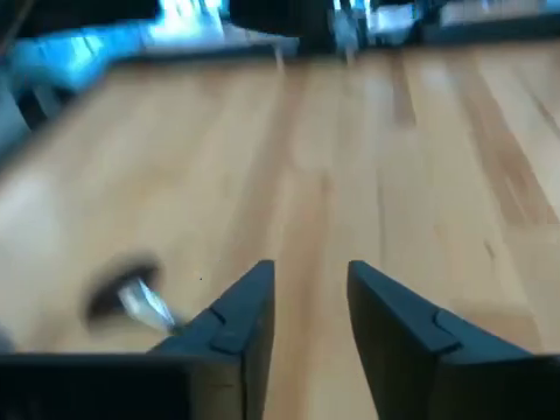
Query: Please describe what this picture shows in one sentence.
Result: A dark gripper with two open jaws is over a light wooden surface, with a blurry object that has a dark end and a shiny silver part on the left.
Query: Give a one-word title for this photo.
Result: Tabletop
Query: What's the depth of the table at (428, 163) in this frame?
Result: 362 mm, roughly.
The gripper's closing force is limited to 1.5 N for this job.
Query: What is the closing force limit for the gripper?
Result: The closing force limit is 1.5 N.
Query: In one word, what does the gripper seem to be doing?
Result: Reaching
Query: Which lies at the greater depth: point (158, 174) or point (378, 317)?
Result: Point (158, 174) is more distant.
